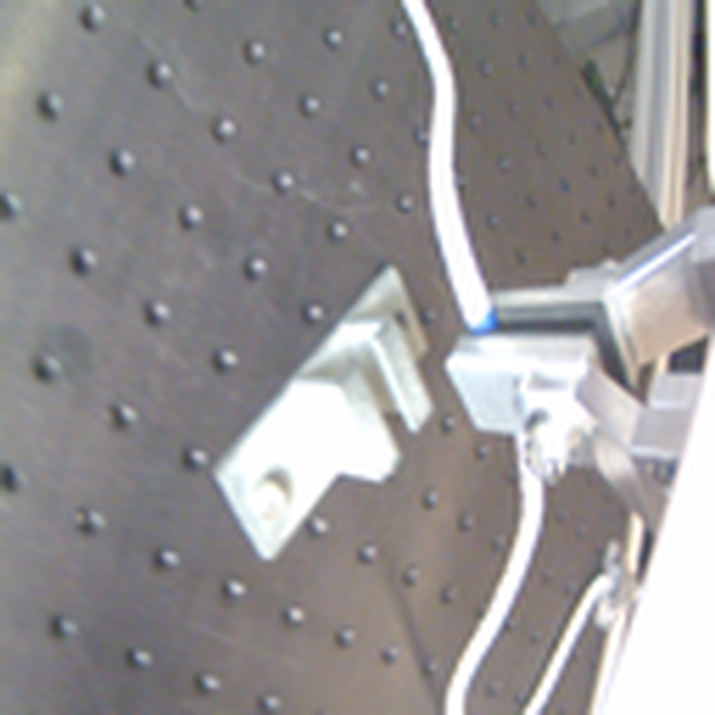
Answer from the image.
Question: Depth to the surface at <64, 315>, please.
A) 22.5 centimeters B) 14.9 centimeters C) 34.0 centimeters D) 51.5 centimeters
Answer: B

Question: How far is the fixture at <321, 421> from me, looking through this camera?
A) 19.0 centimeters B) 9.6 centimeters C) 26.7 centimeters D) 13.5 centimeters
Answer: A

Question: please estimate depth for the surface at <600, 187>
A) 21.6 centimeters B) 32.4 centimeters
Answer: B

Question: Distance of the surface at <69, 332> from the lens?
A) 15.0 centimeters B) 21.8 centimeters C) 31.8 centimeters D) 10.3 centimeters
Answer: A

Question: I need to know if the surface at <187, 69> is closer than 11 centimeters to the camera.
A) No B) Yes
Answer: A

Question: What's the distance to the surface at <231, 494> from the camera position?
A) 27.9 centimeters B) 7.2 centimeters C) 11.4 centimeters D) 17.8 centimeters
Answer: D

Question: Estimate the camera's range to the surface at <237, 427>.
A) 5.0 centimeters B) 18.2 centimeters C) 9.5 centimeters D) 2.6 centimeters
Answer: B

